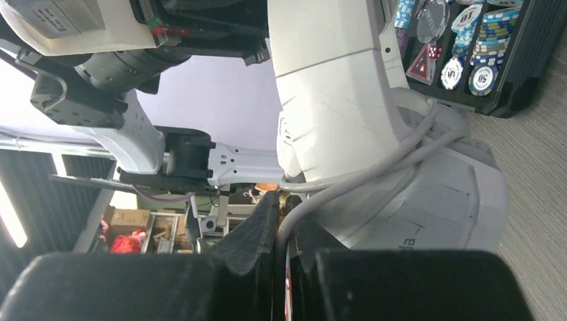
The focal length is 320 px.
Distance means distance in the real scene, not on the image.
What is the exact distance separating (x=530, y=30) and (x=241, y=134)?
663 mm

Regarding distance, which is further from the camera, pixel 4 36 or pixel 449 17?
pixel 449 17

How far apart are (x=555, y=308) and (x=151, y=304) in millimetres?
410

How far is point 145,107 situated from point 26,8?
0.717 metres

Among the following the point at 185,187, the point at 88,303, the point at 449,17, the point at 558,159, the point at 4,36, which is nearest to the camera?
the point at 88,303

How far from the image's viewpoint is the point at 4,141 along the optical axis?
0.769m

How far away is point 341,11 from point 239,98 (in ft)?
2.319

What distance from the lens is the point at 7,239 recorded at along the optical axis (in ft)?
9.284

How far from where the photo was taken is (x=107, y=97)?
29.0 cm

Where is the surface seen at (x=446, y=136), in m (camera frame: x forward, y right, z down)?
(0.116, 0.060, -0.009)

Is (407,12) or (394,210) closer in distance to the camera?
(394,210)

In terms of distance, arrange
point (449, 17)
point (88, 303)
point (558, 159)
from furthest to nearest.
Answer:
1. point (449, 17)
2. point (558, 159)
3. point (88, 303)

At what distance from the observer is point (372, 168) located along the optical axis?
0.109 meters

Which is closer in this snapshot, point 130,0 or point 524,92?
point 130,0

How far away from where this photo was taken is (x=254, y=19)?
192 mm

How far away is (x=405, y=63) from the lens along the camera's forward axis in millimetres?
513

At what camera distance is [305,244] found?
0.084 metres

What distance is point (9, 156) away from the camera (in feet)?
9.422

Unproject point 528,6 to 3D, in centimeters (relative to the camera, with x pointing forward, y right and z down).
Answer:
(30.6, 24.1, -15.2)

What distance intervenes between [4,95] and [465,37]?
2.961 ft

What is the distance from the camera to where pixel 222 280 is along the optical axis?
44 mm

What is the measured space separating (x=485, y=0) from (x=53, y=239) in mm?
4408

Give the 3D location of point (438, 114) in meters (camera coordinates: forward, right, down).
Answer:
(0.124, 0.061, -0.018)
